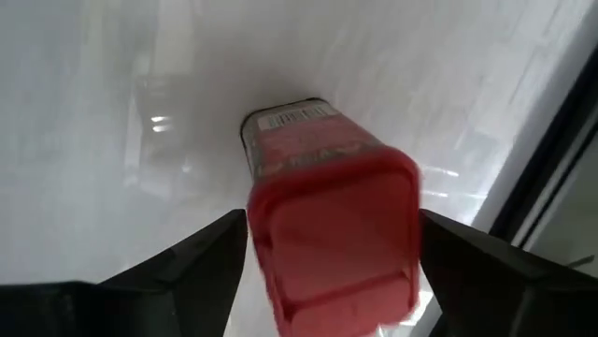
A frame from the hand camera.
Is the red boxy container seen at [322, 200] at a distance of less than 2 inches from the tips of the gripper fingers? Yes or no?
yes
